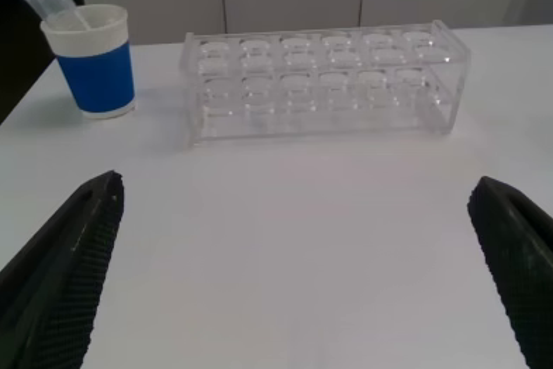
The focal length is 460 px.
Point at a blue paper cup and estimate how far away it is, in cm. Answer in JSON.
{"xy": [90, 51], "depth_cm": 40.7}
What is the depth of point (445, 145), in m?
0.40
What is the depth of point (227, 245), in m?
0.32
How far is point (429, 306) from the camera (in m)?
0.27
